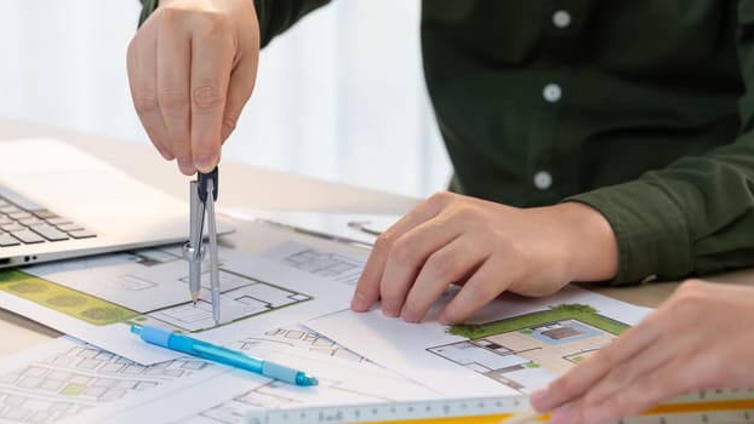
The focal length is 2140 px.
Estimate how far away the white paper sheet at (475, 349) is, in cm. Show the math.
Opposite edges: (325, 338), (647, 308)
Actual size parallel to the image plane ≈ 23.8 cm
Size in the image = √((647 - 325)² + (338 - 308)²) = 323 px
Depth = focal length · actual size / size in the image = 2140 · 23.8 / 323 = 157.7 cm
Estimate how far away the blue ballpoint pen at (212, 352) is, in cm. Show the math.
Opposite edges: (130, 329), (318, 383)
Actual size parallel to the image plane ≈ 14.1 cm
Size in the image = √((318 - 130)² + (383 - 329)²) = 196 px
Depth = focal length · actual size / size in the image = 2140 · 14.1 / 196 = 153.9 cm
